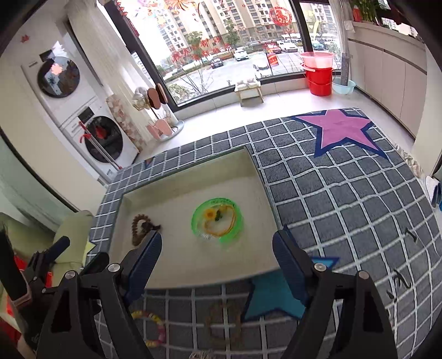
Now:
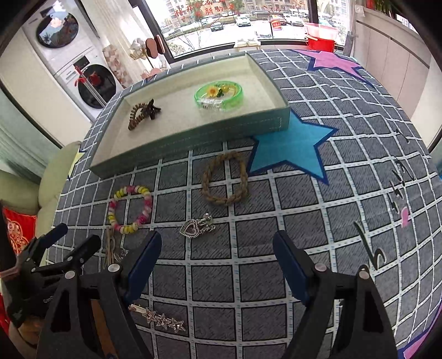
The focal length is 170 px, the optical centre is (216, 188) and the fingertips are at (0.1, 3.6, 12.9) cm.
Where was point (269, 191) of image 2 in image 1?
[259, 336]
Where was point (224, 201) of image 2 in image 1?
[223, 340]
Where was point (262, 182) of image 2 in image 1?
[253, 329]
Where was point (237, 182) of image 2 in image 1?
[234, 327]
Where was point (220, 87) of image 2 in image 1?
[218, 207]
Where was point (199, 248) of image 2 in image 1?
out of view
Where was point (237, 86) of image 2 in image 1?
[235, 210]
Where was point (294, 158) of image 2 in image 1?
[286, 305]
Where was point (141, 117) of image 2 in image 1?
[143, 233]
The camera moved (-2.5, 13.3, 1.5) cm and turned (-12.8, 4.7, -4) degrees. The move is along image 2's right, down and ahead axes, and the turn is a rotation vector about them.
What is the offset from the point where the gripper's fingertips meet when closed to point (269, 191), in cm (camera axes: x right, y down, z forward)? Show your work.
In image 1: (259, 336)
Lens distortion: too large to triangulate
Depth ≈ 15.6 cm
Right of the camera ≈ 5.1 cm
Down from the camera ≈ 0.3 cm
Offset = (right, down, depth) - fingertips = (5.1, 0.3, 15.6) - (0.1, 3.6, 12.9) = (5.0, -3.3, 2.7) cm
Between the fingers? no
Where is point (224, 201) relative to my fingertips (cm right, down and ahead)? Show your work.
In image 1: (223, 340)
Lens distortion: too large to triangulate
Depth ≈ 15.8 cm
Right of the camera = (x - centre x) * depth / focal length = (224 - 216) * 15.8 / 170 = 0.7 cm
Down from the camera = (y - centre y) * depth / focal length = (201 - 188) * 15.8 / 170 = 1.2 cm
Offset = (right, down, depth) - fingertips = (0.7, 1.2, 15.8) - (0.1, 3.6, 12.9) = (0.6, -2.4, 2.9) cm
Between the fingers? no
